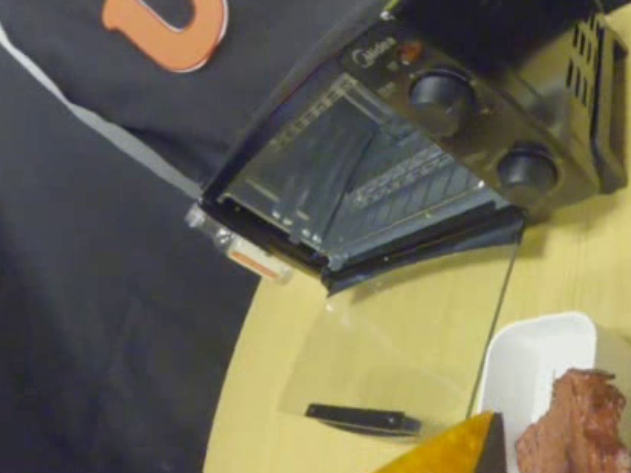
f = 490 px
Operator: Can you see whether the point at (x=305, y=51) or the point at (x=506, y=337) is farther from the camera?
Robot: The farther one is the point at (x=305, y=51).
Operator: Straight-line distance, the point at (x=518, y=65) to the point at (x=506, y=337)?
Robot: approx 0.180 meters
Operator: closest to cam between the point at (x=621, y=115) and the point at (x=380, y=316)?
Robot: The closer one is the point at (x=621, y=115).
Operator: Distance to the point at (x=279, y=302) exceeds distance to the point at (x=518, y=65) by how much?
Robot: The point at (x=279, y=302) sits 0.489 meters further back.
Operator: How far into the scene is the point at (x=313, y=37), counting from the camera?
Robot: 0.691 meters.
